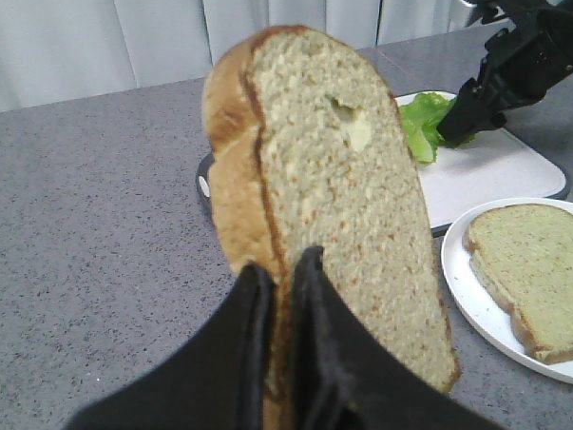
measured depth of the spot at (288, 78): 135 millimeters
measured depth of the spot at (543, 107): 596 millimeters
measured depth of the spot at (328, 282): 112 millimeters
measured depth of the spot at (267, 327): 108 millimeters
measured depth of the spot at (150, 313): 378 millimeters
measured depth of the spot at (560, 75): 410 millimeters
